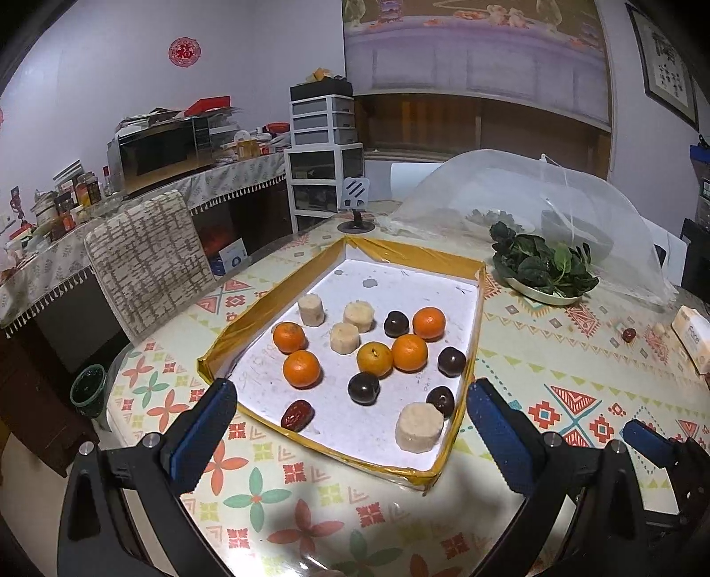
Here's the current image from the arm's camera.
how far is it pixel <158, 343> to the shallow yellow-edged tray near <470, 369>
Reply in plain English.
Measured in 3D, the distance from pixel <158, 343> to the shallow yellow-edged tray near <470, 369> is 373 millimetres.
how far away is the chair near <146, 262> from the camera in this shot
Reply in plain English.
The range from the camera to the chair near <146, 262> is 687 millimetres.
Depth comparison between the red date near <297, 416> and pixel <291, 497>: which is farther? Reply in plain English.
Of the pair the red date near <297, 416> and pixel <291, 497>, the one farther out is the red date near <297, 416>.
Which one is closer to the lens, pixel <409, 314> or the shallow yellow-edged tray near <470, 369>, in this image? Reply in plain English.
Between pixel <409, 314> and the shallow yellow-edged tray near <470, 369>, the one closer to the camera is the shallow yellow-edged tray near <470, 369>.
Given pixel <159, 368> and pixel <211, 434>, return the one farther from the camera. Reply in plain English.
Comparing pixel <211, 434> and pixel <159, 368>, the more distant object is pixel <159, 368>.
